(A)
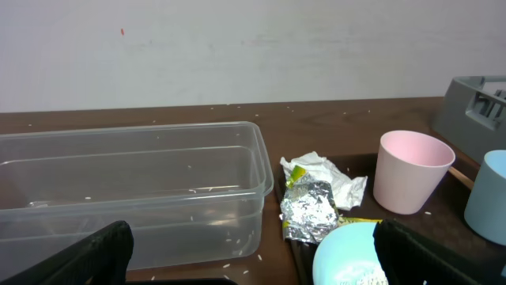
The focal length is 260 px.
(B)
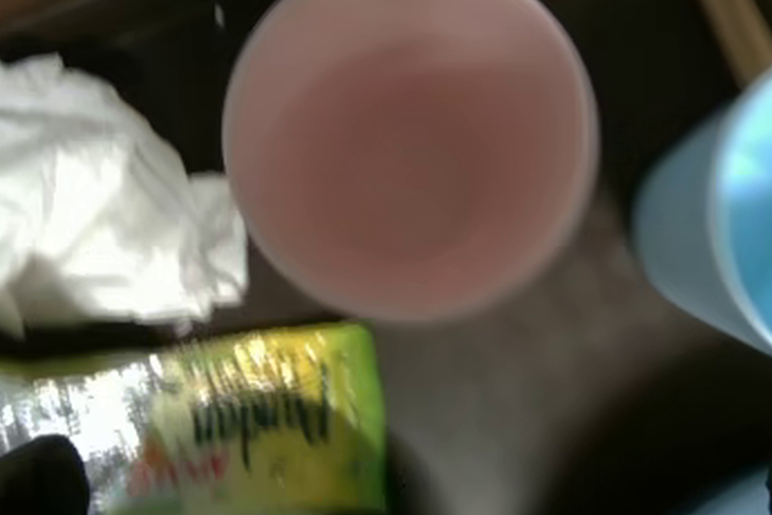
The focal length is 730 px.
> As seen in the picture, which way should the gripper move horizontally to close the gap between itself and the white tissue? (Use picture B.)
left
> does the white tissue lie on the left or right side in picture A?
right
